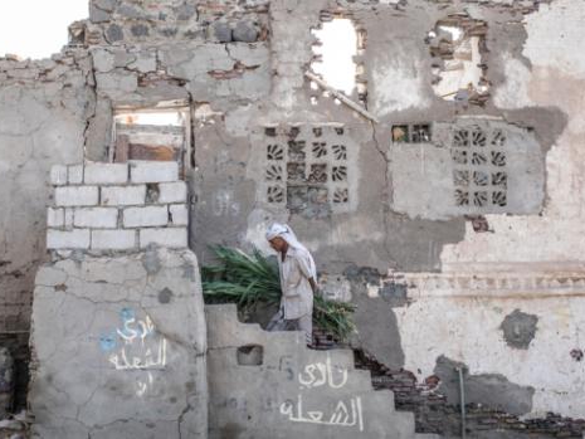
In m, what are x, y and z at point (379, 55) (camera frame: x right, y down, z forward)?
(0.98, -1.86, 9.01)

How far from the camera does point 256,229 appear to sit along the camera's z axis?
8.54 metres

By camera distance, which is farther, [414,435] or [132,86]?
[132,86]

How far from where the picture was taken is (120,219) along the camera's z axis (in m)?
6.68

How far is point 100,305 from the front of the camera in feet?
21.1

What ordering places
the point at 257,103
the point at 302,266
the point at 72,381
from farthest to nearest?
the point at 257,103
the point at 302,266
the point at 72,381

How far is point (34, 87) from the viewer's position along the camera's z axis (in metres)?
8.50

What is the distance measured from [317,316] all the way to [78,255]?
2567mm

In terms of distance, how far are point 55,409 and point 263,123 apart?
3915 mm

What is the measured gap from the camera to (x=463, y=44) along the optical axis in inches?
461

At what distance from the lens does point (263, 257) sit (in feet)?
27.1

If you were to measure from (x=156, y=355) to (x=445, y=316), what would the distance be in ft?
12.1

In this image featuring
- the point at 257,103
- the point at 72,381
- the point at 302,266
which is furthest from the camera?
the point at 257,103

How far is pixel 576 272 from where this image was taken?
910cm

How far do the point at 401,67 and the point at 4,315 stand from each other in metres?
5.19

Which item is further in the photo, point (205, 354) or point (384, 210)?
point (384, 210)

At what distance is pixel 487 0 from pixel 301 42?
7.55 feet

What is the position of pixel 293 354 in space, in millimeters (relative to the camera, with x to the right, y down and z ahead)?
(9, 1145, 6695)

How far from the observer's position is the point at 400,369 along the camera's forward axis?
863 cm

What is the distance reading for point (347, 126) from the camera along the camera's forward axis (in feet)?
29.0

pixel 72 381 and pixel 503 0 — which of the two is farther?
pixel 503 0

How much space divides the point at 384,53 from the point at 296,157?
159 centimetres

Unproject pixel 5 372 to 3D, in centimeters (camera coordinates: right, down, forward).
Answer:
(-264, 141, 707)
